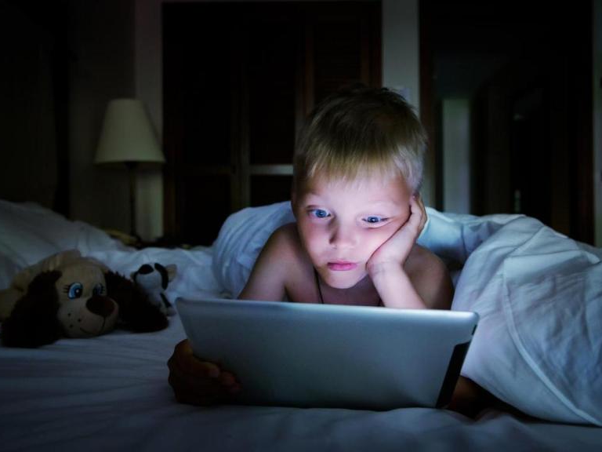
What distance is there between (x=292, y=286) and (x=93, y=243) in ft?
3.62

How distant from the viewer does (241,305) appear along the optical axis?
1.53 ft

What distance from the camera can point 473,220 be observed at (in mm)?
1018

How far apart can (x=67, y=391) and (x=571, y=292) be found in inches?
24.2

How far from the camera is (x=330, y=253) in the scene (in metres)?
0.71

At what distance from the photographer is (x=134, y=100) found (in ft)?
8.71

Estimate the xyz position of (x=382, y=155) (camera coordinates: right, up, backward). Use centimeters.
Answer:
(12, 10, -70)

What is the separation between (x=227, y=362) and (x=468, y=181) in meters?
6.48

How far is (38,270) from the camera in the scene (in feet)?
3.63

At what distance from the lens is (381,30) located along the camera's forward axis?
3157 millimetres

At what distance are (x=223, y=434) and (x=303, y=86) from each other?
2.94 m

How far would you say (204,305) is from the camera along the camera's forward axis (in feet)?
1.58

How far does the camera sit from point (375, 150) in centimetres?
70

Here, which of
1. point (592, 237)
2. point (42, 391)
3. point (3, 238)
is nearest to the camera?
point (42, 391)

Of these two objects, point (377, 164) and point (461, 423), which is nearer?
point (461, 423)

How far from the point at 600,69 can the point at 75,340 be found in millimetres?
3505

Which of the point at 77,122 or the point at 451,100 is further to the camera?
the point at 451,100

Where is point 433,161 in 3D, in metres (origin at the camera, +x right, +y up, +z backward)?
(0.86, 0.42, -3.16)

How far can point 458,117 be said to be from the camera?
263 inches

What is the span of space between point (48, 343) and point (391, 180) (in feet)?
2.27

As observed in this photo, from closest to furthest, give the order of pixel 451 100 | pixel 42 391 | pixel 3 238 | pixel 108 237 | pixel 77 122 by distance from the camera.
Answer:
pixel 42 391
pixel 3 238
pixel 108 237
pixel 77 122
pixel 451 100

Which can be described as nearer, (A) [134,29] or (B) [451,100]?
(A) [134,29]

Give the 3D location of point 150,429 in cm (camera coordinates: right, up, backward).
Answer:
(-15, -20, -48)
